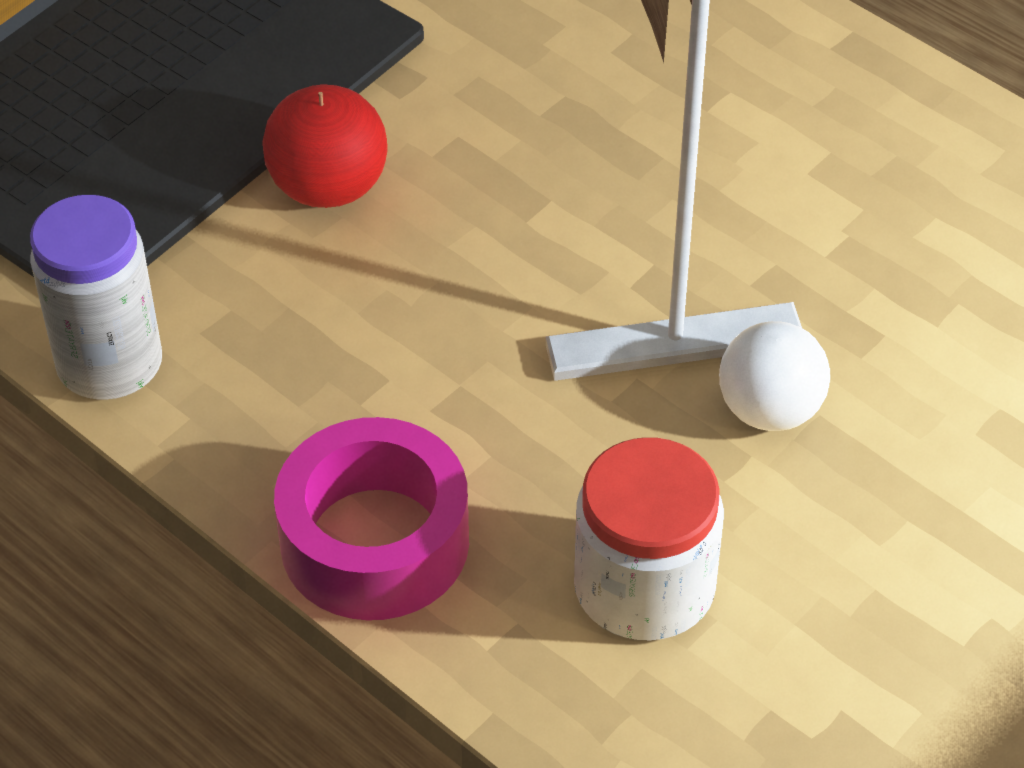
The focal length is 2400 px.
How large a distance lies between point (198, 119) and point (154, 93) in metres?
0.040

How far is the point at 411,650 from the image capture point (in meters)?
1.372

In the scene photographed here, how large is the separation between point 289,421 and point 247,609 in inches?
36.19

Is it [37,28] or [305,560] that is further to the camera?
[37,28]

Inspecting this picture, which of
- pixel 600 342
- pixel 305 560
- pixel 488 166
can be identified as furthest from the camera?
pixel 488 166

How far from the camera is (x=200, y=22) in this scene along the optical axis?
5.540 ft

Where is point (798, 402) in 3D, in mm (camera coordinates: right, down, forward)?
(170, 11, 1430)

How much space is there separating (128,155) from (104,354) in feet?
0.682

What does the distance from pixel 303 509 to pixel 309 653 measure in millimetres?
980

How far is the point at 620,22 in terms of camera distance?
5.598 ft

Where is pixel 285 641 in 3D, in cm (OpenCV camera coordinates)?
(-22.1, 25.1, 234.3)

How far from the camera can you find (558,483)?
1.448 metres

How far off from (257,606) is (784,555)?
104.7cm

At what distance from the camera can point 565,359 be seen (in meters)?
1.493

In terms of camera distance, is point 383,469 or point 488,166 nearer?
point 383,469

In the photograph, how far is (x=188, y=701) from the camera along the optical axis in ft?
7.548

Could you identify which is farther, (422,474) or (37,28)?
(37,28)

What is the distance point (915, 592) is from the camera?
1.397 m

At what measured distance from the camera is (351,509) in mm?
1436

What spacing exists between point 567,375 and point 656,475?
0.177m

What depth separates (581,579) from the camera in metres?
1.365

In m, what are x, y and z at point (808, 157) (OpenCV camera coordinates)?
(0.200, -0.153, 1.621)

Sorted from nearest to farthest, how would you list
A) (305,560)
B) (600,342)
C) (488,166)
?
1. (305,560)
2. (600,342)
3. (488,166)
